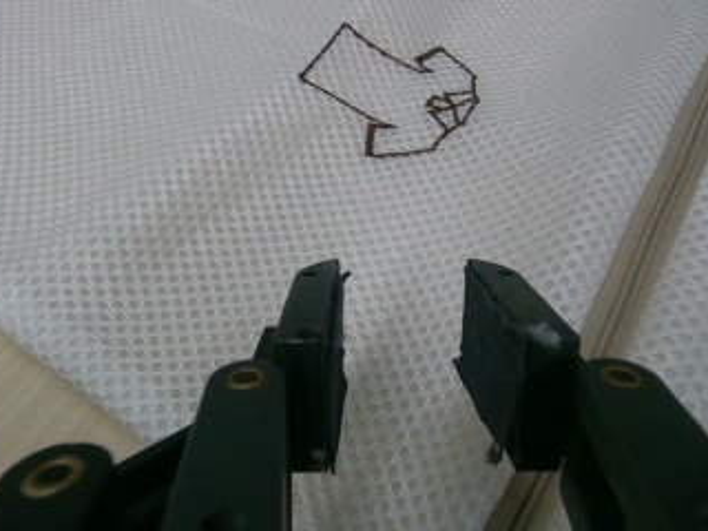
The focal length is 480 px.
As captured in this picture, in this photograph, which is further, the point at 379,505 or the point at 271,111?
the point at 271,111

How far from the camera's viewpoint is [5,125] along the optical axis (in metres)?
0.183

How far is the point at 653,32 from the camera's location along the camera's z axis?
0.192 metres

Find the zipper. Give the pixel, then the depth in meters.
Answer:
(671, 209), 0.152 meters

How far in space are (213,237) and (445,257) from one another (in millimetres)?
76

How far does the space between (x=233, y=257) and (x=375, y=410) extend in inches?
2.60

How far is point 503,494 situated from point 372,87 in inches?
5.90

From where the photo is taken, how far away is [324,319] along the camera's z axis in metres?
0.080

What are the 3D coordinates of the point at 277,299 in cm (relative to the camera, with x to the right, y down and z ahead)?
(-2.3, 1.1, 14.8)

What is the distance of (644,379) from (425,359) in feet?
0.236

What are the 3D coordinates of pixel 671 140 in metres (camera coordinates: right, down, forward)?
(0.111, -0.044, 0.164)

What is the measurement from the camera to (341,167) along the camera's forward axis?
0.569ft

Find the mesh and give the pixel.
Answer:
(171, 200)

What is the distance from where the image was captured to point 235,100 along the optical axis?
0.185 meters

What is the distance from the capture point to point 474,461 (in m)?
0.114

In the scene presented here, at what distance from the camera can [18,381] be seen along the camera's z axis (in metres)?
0.137

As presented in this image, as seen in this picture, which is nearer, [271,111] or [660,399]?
[660,399]

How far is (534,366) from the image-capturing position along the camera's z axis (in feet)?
0.237

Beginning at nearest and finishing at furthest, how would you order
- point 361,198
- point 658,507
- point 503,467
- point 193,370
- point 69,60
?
point 658,507 < point 503,467 < point 193,370 < point 361,198 < point 69,60
